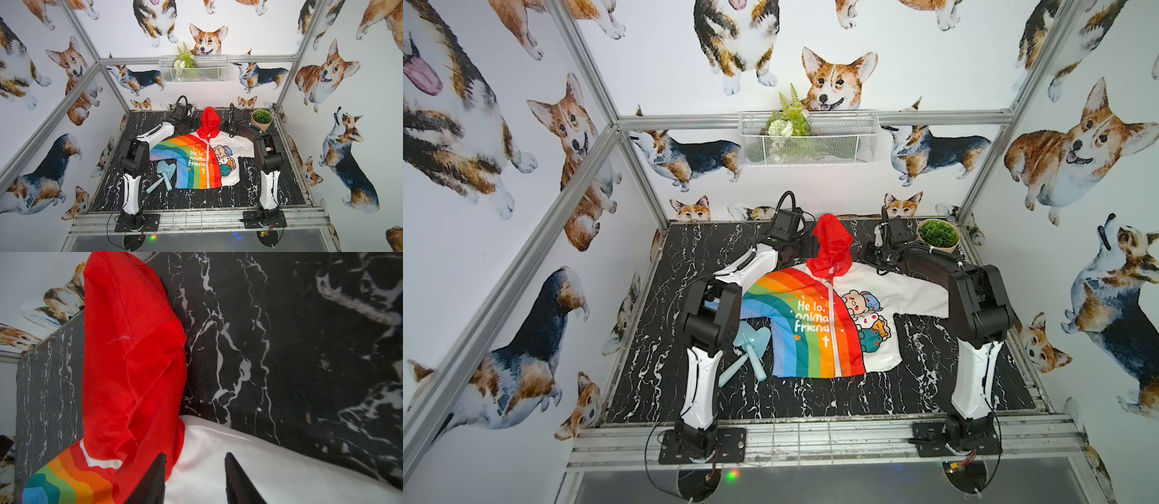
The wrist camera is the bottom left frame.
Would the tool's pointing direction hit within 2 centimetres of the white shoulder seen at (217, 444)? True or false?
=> False.
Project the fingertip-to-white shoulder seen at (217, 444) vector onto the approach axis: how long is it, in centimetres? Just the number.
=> 3.6
